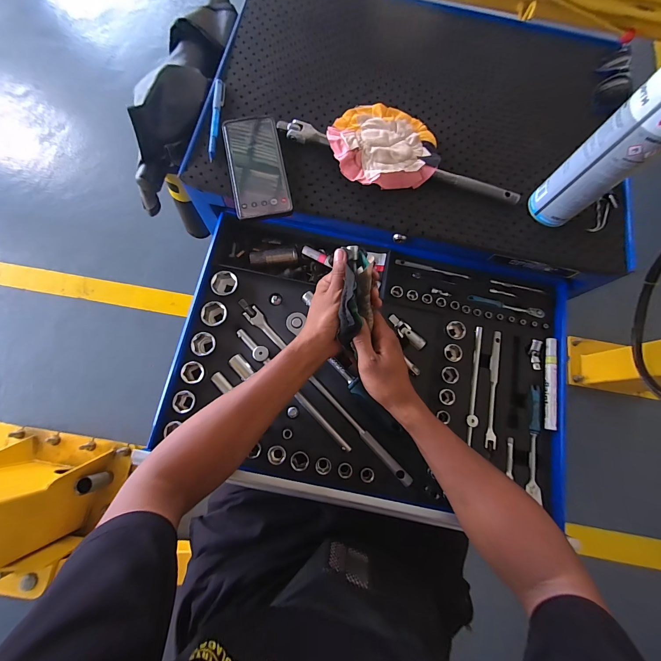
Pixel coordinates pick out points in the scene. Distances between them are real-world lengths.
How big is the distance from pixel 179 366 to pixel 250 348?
0.102 meters

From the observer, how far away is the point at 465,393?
486 mm

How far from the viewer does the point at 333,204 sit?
455 mm

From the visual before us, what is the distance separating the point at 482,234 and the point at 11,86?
7.960 feet

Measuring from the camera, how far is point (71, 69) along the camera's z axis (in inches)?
64.06

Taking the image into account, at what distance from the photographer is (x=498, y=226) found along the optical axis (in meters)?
0.458

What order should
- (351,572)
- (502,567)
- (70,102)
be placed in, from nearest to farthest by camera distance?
(502,567) < (351,572) < (70,102)

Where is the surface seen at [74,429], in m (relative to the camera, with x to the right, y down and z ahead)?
(-0.952, 0.369, 1.164)

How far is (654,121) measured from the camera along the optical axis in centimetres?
29.4

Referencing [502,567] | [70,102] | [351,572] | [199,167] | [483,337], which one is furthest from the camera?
[70,102]

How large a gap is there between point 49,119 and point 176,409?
2.028 metres

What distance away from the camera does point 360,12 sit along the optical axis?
54.9 centimetres

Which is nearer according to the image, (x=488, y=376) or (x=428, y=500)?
(x=428, y=500)

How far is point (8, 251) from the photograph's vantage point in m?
1.407

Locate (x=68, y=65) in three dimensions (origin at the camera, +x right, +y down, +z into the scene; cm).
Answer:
(-137.7, -139.4, 164.5)

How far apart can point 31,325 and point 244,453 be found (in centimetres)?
146.3

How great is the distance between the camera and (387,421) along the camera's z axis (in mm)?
463

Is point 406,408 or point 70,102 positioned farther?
point 70,102

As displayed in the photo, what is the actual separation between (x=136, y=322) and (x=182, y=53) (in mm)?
1102

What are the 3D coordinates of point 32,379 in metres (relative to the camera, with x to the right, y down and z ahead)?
(-1.174, 0.195, 1.232)

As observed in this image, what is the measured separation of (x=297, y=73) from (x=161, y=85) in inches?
8.13

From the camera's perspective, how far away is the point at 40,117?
1.571m

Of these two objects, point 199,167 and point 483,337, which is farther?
point 483,337
